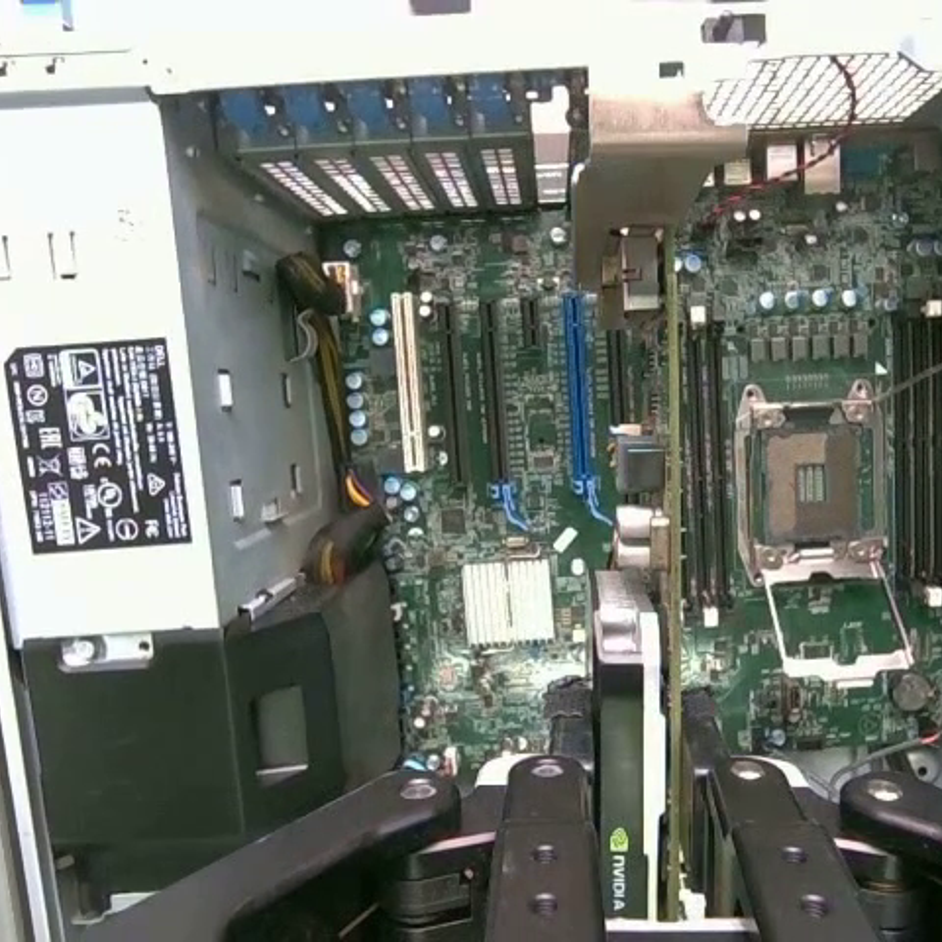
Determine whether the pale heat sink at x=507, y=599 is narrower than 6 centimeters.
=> yes
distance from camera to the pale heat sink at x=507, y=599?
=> approx. 39.2 centimeters
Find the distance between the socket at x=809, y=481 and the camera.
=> approx. 39.3 centimeters
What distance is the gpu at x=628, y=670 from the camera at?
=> approx. 12.9 centimeters
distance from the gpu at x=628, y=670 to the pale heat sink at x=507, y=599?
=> approx. 26.9 centimeters
